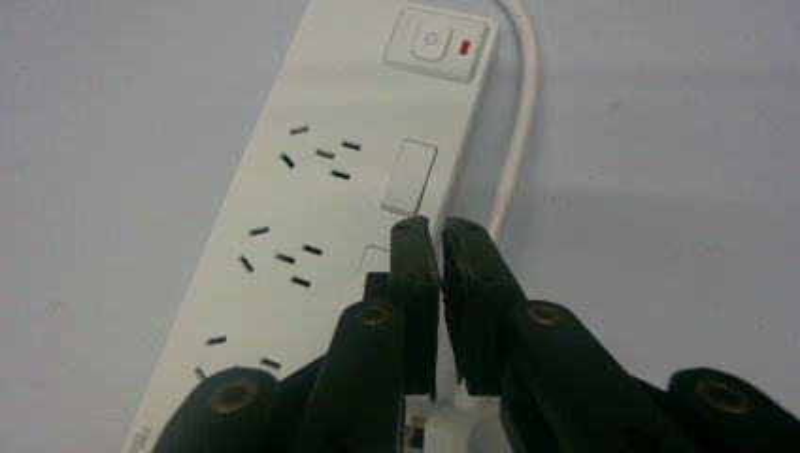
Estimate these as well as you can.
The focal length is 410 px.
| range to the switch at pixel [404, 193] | 154 mm. |
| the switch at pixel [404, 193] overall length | 28 mm. |
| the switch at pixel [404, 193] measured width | 13 mm. |
